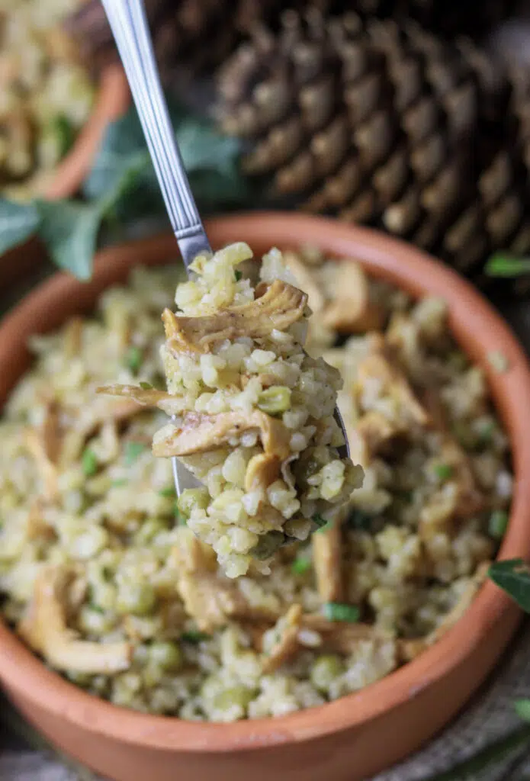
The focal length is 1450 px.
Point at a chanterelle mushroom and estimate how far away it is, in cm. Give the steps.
Pixel: (236, 320)
Endpoints: (167, 339), (306, 300)
Apparent span = √((306 − 167)² + (339 − 300)²) = 144 px
Real span ≈ 3.1 cm
Depth = focal length × real span / apparent span = 1450 × 3.1 / 144 = 31.2 cm
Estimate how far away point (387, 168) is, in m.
0.43
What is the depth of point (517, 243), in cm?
43.5
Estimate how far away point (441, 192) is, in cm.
42.6
